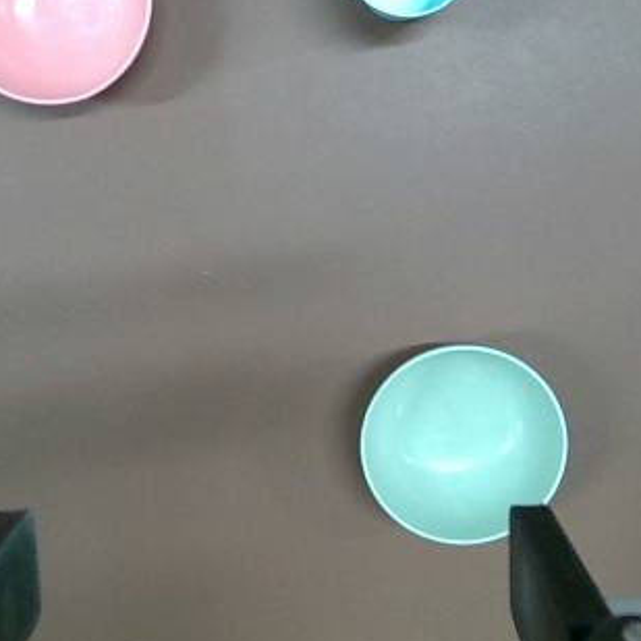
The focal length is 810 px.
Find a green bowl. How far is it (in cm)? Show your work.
Location: (463, 434)
Edge pixels: (381, 505), (543, 380)
Size in pixels = sqrt((543 - 381)^2 + (505 - 380)^2) = 205 px
Real size ≈ 13.9 cm
Distance = focal length * real size / size in pixels = 810 * 13.9 / 205 = 54.9 cm
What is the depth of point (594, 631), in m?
0.109
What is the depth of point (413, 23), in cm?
54.6
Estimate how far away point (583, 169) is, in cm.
55.3
